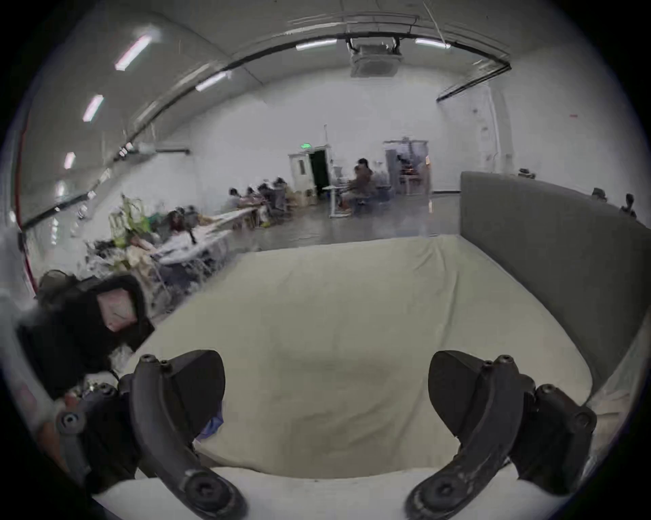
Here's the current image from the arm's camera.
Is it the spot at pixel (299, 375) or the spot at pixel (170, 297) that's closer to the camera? the spot at pixel (299, 375)
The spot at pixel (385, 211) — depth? 464.3 cm
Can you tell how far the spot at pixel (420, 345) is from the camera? 54.7 cm
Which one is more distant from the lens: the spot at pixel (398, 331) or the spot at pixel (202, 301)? the spot at pixel (202, 301)
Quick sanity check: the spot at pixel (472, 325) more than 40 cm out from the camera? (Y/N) Y
